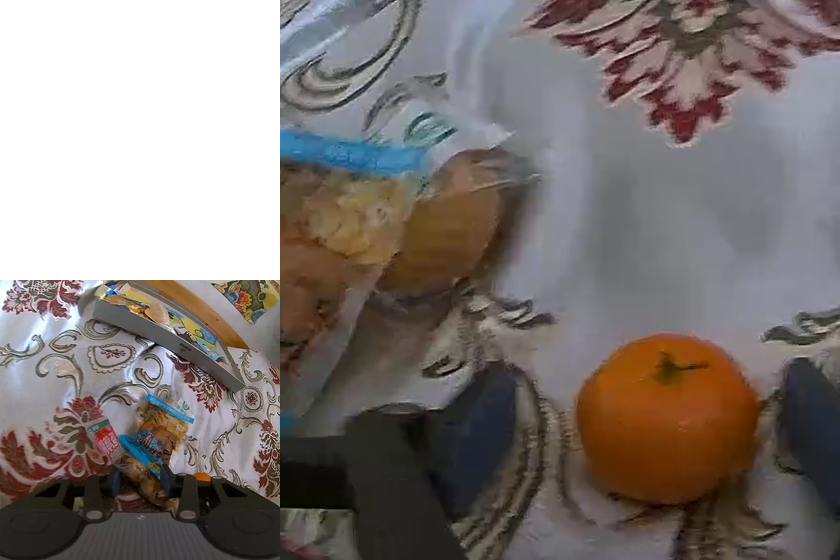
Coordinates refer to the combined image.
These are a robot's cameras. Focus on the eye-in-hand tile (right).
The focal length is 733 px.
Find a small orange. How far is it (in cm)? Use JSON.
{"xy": [666, 418], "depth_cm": 13.5}
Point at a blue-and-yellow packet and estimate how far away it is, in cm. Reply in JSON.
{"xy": [338, 232], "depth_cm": 17.8}
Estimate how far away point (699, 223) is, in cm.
18.4
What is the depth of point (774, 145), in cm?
18.7
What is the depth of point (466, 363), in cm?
16.9
